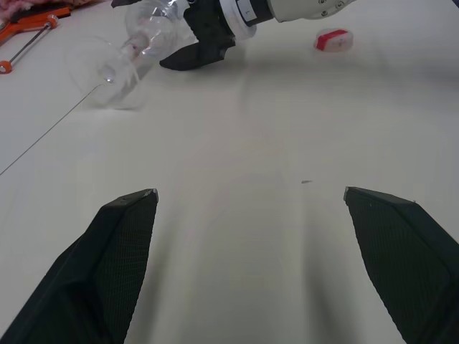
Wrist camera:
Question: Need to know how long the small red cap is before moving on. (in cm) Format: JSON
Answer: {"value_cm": 4.1}

